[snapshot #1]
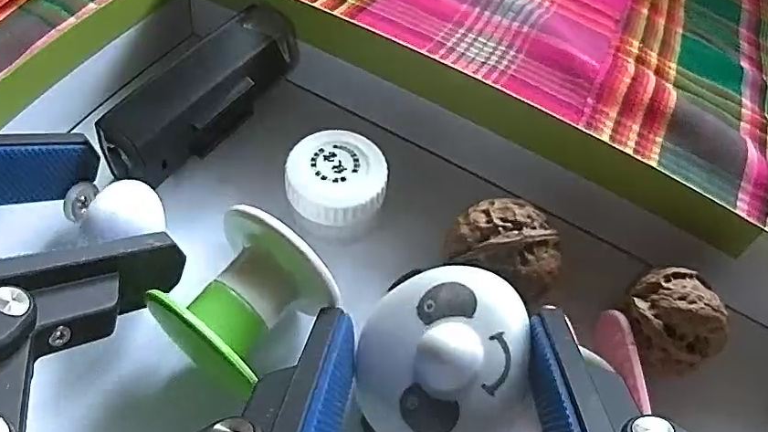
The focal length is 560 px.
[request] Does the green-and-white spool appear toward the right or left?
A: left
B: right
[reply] A
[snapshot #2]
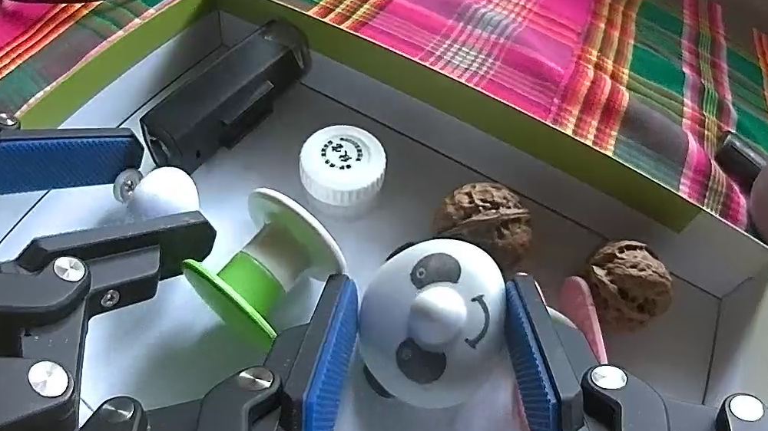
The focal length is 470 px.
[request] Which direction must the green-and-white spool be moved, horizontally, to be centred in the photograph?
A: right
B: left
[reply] A
